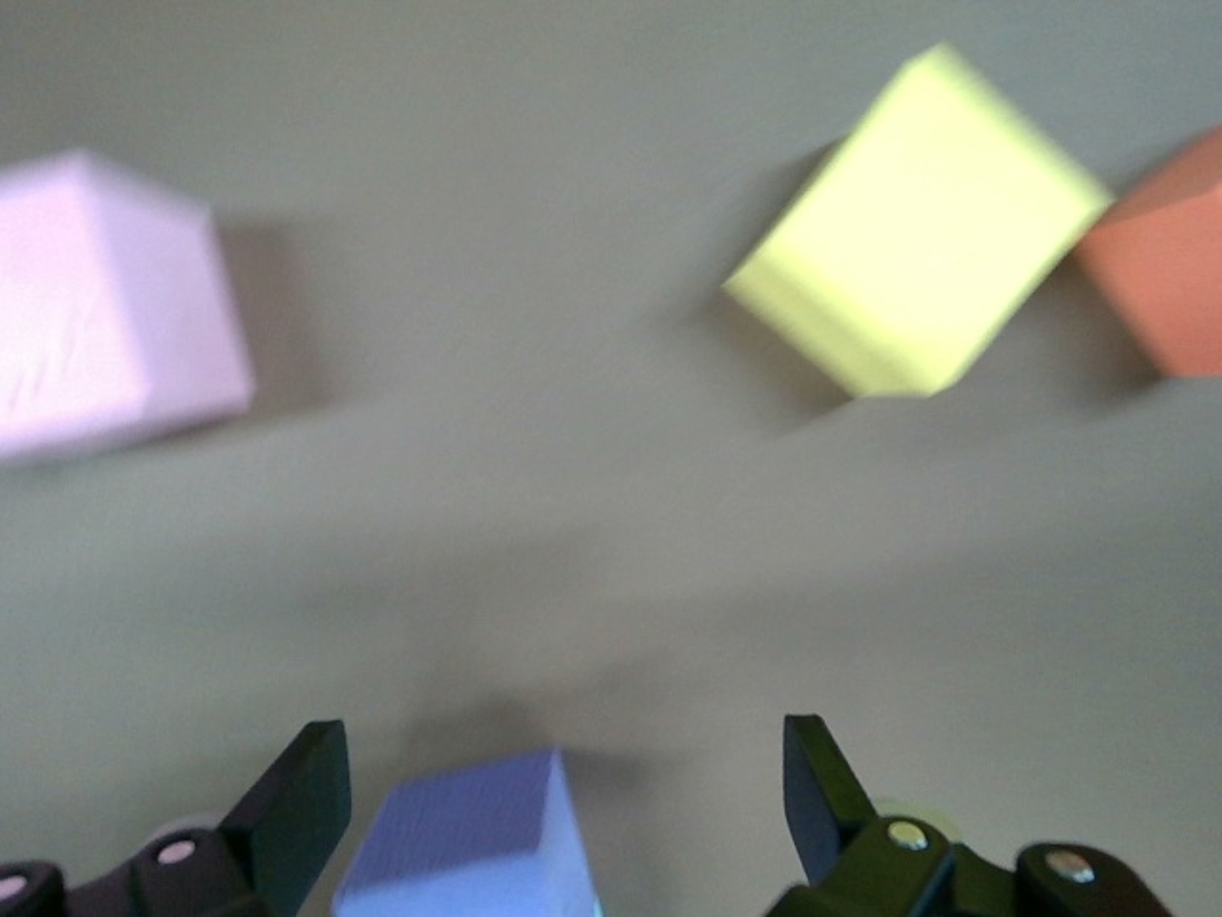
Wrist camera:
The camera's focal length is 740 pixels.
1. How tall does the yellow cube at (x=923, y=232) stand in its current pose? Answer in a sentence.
The yellow cube at (x=923, y=232) stands 0.060 metres high.
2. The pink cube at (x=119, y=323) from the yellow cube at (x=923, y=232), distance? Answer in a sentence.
distance from the pink cube at (x=119, y=323) to the yellow cube at (x=923, y=232) is roughly 0.206 metres
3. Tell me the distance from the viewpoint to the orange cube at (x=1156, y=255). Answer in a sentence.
From the lens, the orange cube at (x=1156, y=255) is about 0.215 metres away.
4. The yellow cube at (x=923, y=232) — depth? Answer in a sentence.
From the viewpoint of this photo, the yellow cube at (x=923, y=232) is 0.185 metres away.
